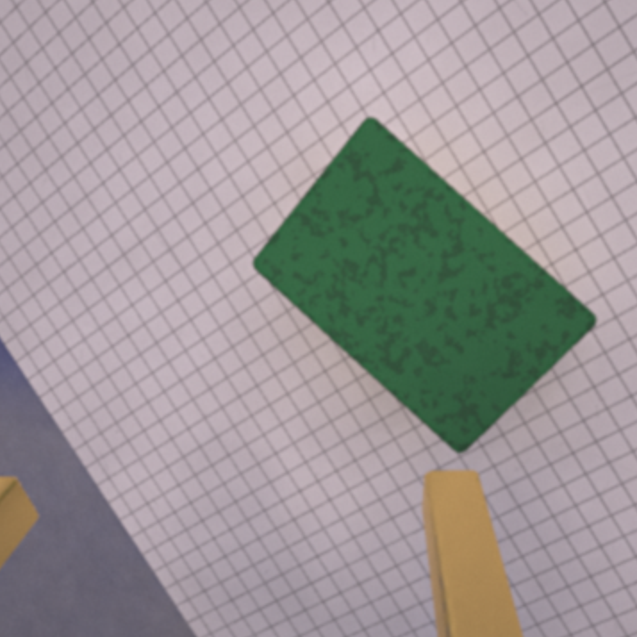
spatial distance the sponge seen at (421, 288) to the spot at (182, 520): 16.7 cm
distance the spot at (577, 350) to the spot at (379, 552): 12.4 cm
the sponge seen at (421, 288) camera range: 13.5 cm
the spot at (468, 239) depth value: 13.0 cm
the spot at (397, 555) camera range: 19.0 cm
